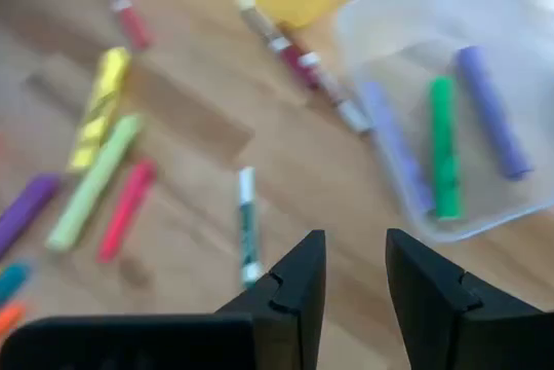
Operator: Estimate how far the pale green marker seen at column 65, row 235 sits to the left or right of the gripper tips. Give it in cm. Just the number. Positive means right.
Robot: -22.0
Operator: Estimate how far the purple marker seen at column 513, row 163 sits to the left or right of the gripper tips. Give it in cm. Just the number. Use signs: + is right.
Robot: 13.2
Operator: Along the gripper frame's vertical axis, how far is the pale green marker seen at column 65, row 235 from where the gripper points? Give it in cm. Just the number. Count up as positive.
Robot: -7.4
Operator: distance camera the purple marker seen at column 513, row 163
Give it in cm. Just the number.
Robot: 25.5
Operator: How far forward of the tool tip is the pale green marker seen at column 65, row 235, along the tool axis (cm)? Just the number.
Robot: 13.5
